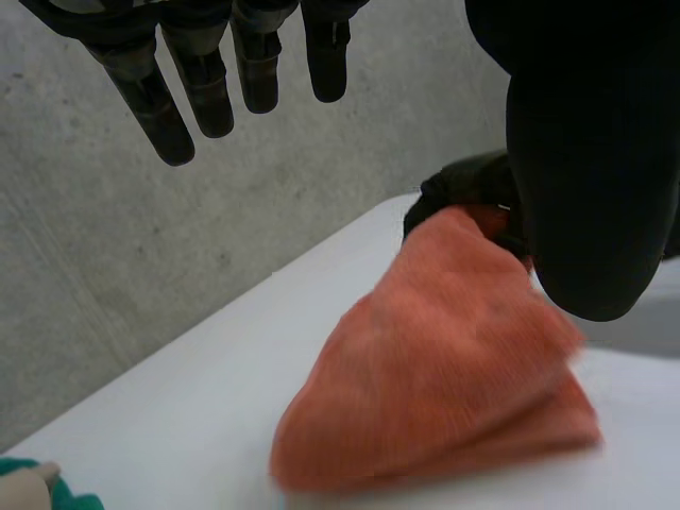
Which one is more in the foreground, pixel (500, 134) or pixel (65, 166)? The nearer one is pixel (65, 166).
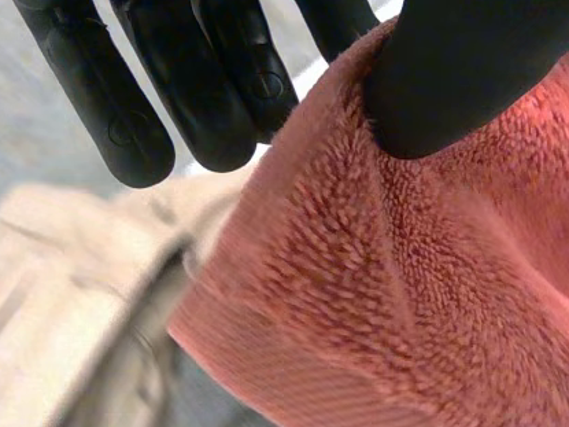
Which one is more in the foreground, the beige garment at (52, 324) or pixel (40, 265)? The nearer one is the beige garment at (52, 324).
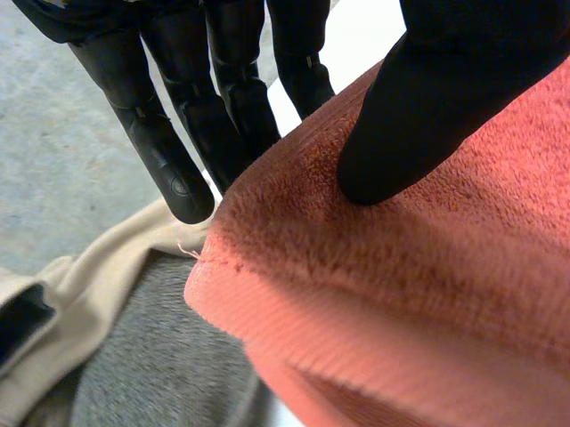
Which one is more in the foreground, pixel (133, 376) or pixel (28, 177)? The nearer one is pixel (133, 376).
